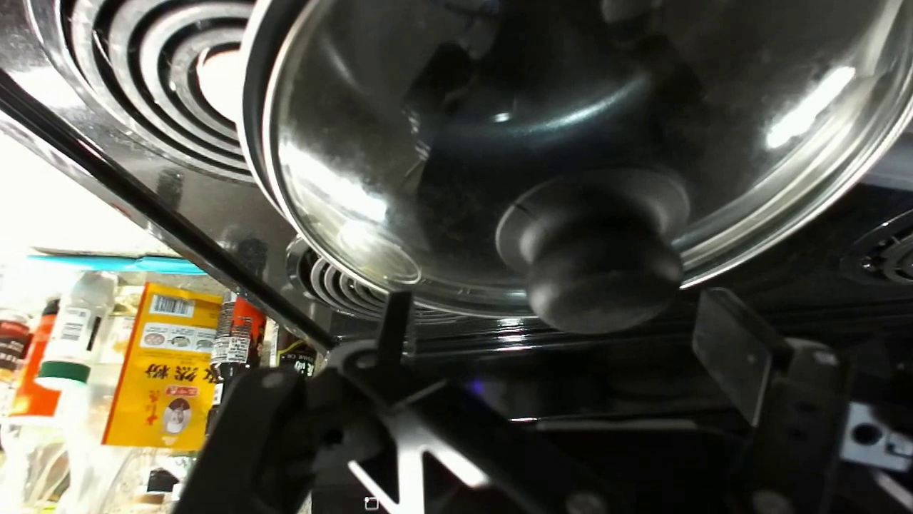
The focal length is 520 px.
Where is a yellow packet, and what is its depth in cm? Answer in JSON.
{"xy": [162, 395], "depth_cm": 54.1}
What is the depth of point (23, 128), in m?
0.272
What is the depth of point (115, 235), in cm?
48.0
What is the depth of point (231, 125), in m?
0.268
